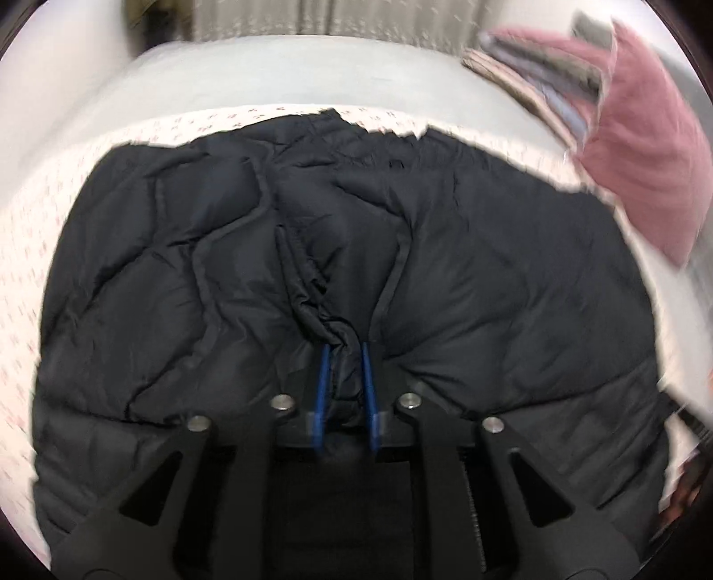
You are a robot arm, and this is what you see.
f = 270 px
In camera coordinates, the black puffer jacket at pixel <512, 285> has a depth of 149 millimeters.
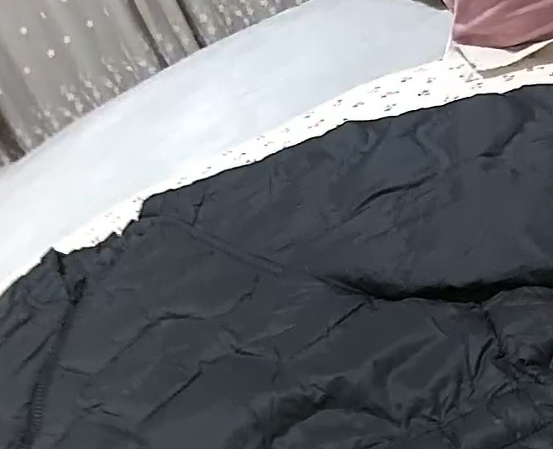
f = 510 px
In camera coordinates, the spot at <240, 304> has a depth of 275 millimeters.
